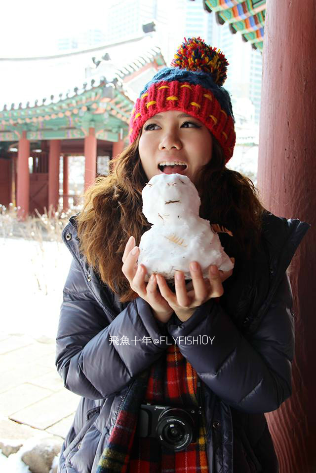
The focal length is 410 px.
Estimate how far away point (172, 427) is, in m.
1.05
